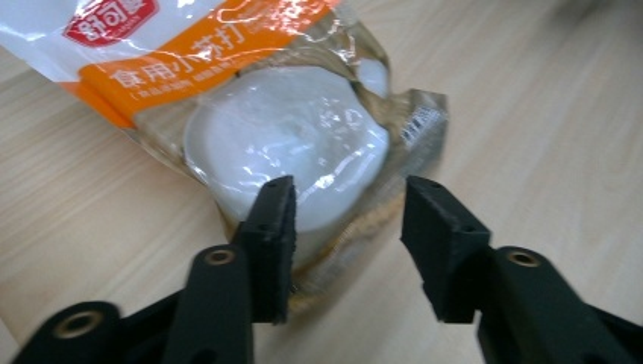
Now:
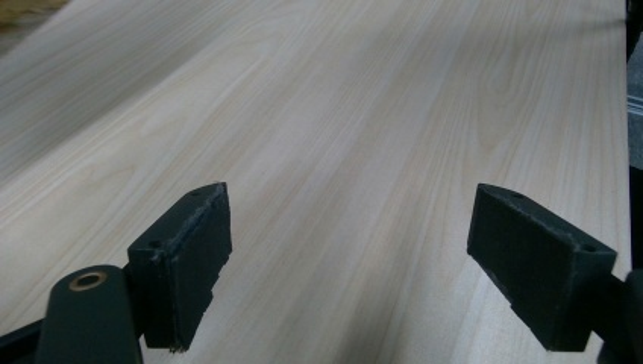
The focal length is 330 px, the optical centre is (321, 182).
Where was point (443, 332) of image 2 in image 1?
out of view
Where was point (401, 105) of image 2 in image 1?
[498, 165]
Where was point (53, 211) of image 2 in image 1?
[121, 210]
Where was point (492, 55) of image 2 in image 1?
[610, 122]
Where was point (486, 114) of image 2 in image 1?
[593, 197]
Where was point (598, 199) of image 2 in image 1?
out of view
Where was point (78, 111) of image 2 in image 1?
hidden
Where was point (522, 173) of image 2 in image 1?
[628, 283]
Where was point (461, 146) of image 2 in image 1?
[560, 232]
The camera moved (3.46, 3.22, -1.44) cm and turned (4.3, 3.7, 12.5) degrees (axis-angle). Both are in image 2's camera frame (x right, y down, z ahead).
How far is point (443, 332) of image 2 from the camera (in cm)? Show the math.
In image 1: out of view, so can't triangulate
Depth by eye ≈ 12.9 cm
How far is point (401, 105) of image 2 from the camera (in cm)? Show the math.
In image 1: (498, 165)
Lens distortion: small
Without the rotation = (498, 165) rotated by (-4.3, -3.7, -12.5) degrees = (466, 155)
Parallax in x = 466 − 401 = 65 px
Pixels from centre = 466 − 321 = 145 px
Depth = (focal length × move right − pixels from centre × move ahead) ÷ parallax = (330 × 3.46 − 145 × (-1.44)) ÷ 65 = (1141.8 − (-208.8)) ÷ 65 = 1350.6 ÷ 65 = 20.8 cm
